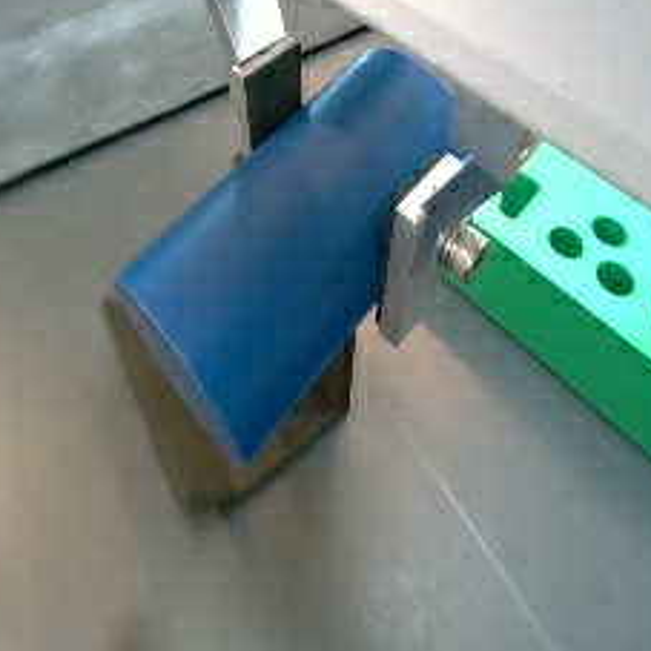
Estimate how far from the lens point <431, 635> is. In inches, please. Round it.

9 inches

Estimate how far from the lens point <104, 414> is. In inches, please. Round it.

11 inches

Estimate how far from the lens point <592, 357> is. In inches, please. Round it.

11 inches

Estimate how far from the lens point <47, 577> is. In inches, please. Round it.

9 inches

